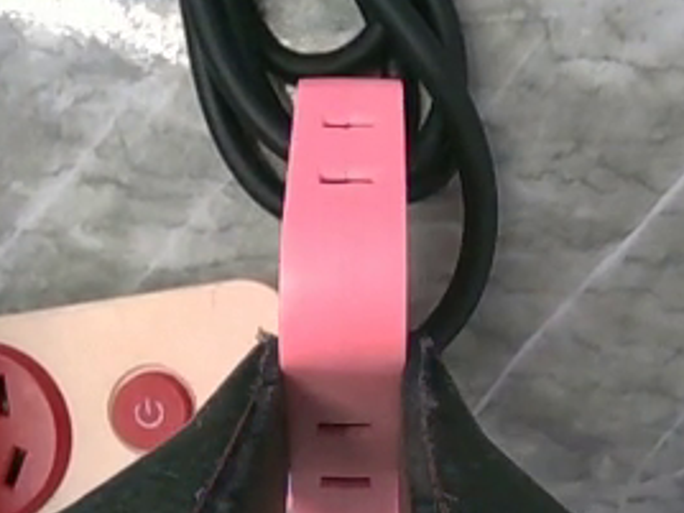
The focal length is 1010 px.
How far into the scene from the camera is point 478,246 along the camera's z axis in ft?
0.67

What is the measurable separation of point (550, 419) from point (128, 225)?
4.01 inches

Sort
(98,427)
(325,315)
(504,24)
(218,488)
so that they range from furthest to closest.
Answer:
(504,24)
(98,427)
(325,315)
(218,488)

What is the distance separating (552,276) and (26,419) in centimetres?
11.0

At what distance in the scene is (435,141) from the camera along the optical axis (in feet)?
0.68

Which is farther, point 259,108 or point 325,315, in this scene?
point 259,108

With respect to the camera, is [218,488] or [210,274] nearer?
[218,488]

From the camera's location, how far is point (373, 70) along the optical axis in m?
0.21

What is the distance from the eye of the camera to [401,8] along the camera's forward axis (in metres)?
0.20

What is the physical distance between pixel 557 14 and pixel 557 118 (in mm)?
22

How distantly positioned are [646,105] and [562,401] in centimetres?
6.5

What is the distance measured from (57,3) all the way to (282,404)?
0.473 ft

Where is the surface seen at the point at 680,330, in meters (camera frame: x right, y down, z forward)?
(0.071, 0.016, 0.209)

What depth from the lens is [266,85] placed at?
209 mm

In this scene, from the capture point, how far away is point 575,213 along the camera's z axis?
0.697 feet

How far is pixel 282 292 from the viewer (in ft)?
0.43

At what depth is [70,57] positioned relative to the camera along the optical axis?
228 mm

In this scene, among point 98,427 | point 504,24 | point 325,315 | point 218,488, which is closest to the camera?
point 218,488

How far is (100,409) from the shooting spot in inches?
7.63

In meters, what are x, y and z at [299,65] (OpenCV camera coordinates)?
(-0.009, -0.040, 0.212)

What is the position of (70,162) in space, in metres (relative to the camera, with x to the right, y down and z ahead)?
(-0.061, -0.021, 0.228)

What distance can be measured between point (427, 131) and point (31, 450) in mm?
100
